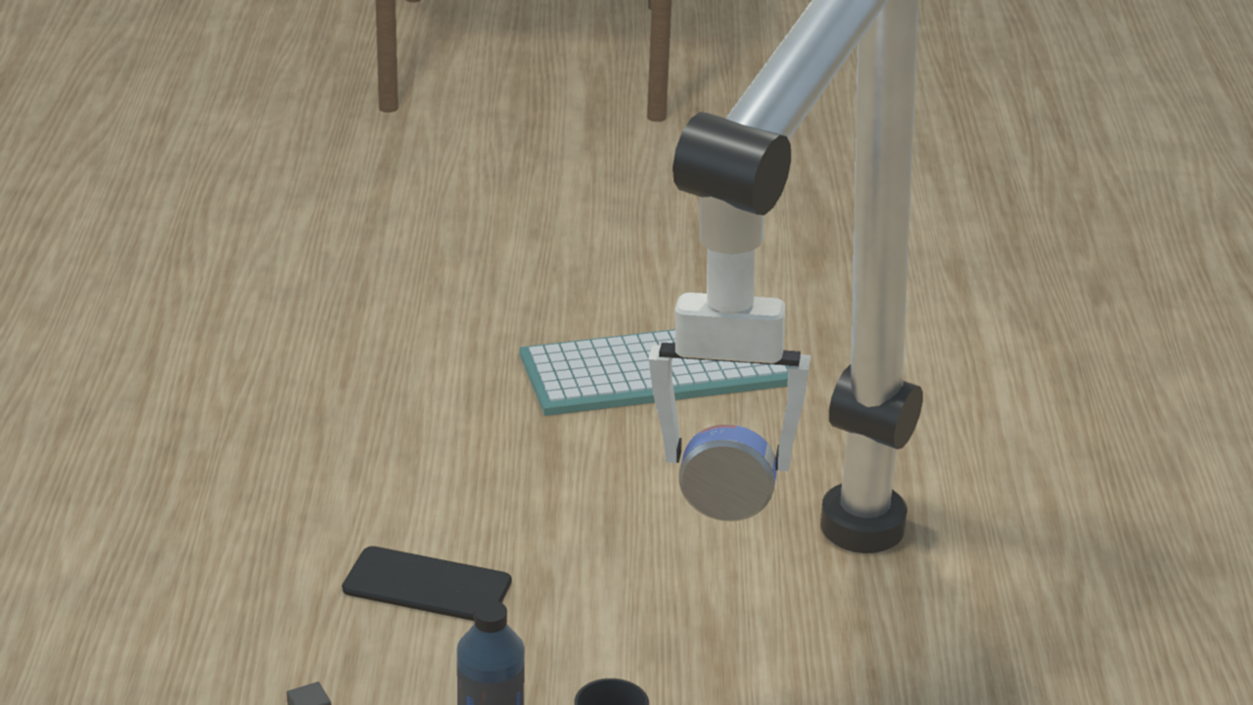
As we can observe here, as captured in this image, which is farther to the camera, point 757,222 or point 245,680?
point 245,680

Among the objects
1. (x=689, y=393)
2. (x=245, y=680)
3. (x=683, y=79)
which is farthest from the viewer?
(x=683, y=79)

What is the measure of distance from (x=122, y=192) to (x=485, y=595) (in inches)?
38.38

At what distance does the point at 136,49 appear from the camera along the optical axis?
3287mm

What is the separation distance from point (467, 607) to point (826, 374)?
60.1 centimetres

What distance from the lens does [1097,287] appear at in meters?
2.800

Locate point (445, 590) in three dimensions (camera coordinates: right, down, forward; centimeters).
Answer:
(-18.2, 24.0, 223.8)

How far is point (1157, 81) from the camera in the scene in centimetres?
330.9

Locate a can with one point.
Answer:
[727, 473]

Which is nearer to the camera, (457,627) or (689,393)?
(457,627)

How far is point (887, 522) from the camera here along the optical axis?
2.314 meters

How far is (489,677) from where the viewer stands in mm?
2003

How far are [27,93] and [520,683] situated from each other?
1509 mm

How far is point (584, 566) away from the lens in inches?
90.24

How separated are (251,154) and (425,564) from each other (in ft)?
3.099

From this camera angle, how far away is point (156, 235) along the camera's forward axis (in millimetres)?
2831

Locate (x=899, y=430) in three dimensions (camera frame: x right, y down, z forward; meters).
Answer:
(0.275, 0.078, 2.244)

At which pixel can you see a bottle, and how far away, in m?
(490,660), 2.000 m

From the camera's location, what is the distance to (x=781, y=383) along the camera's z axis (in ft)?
8.462
